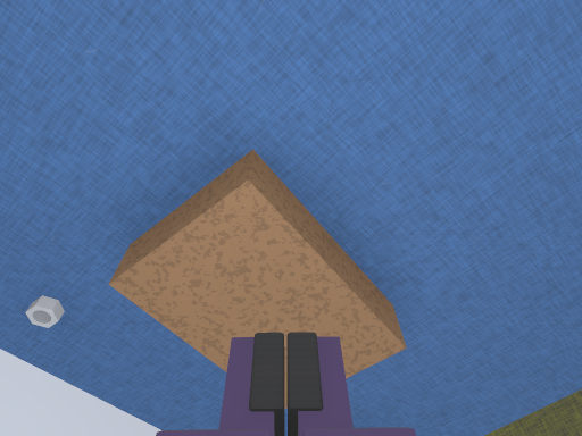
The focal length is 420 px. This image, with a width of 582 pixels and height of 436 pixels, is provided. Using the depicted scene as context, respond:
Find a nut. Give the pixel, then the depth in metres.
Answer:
(43, 316), 0.301 metres

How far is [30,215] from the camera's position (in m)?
0.262

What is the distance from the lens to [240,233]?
22.2cm

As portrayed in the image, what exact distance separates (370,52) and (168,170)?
13.1 centimetres

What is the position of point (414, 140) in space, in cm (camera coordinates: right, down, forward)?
(7.1, -4.5, 24.0)

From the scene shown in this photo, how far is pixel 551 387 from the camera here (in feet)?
1.176

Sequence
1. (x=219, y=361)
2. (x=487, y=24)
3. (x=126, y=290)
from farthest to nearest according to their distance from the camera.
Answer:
(x=219, y=361)
(x=126, y=290)
(x=487, y=24)

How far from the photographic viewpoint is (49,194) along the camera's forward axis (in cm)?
25.5

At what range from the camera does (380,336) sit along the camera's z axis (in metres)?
0.264

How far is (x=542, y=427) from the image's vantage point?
0.575 m

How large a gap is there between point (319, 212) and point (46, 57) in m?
0.171

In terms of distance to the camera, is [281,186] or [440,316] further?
[440,316]

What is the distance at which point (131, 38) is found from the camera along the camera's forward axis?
8.26 inches

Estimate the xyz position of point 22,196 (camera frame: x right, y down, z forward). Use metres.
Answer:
(-0.164, -0.013, 0.255)

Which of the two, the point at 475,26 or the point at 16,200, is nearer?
the point at 475,26

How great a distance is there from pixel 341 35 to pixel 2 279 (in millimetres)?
272

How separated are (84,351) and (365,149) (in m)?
0.263

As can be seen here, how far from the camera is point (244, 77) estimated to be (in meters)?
0.221

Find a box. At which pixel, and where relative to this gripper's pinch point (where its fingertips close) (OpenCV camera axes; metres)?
[255, 273], offset (-0.019, -0.005, 0.129)
